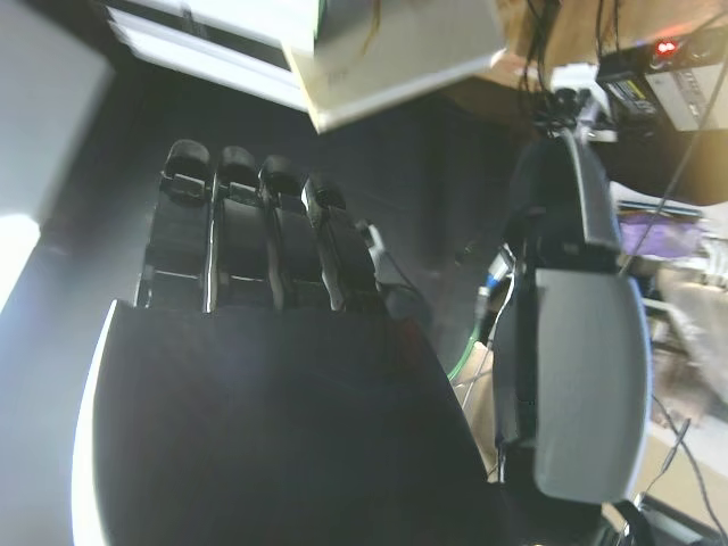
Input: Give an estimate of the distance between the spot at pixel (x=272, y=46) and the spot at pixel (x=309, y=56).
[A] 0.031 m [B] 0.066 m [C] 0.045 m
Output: A
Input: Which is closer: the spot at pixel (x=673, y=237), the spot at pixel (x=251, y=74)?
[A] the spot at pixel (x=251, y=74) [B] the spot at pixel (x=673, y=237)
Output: A
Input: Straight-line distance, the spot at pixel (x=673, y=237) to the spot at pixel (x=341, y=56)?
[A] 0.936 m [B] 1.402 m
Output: A
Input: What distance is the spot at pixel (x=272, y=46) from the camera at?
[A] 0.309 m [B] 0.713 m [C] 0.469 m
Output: A
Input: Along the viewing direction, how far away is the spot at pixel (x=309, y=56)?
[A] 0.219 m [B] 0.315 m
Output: B
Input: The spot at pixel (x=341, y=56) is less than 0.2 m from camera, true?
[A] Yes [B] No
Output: B
